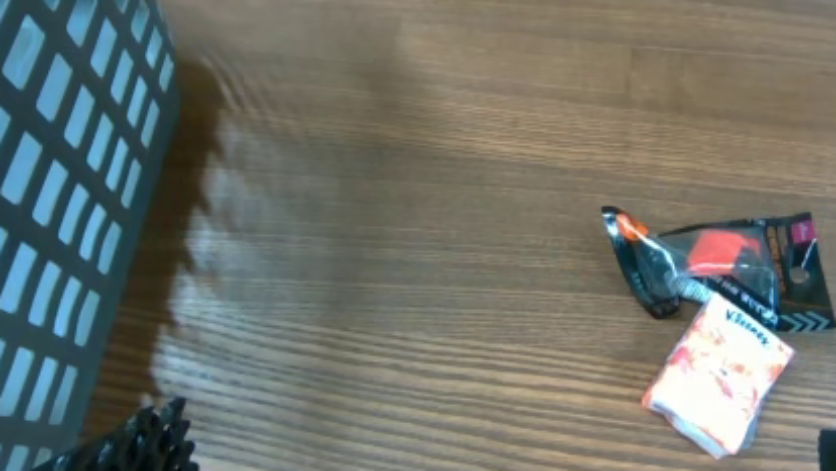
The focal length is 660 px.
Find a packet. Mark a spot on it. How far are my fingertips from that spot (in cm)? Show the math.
Where the fingertips would meet: pixel (498, 449), depth ≈ 9.5 cm
Packet: pixel (748, 261), depth ≈ 38.3 cm
Ahead = object depth − fingertip depth = 38.3 − 9.5 = 28.8 cm
Right of the fingertips ≈ 14.3 cm
Down from the fingertips ≈ -0.8 cm
Total distance = √(ahead² + right² + down²) = √(28.8² + 14.3² + (-0.8)²) = 32.2 cm
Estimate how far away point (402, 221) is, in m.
0.402
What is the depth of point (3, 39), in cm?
22.5
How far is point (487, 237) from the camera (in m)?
0.402
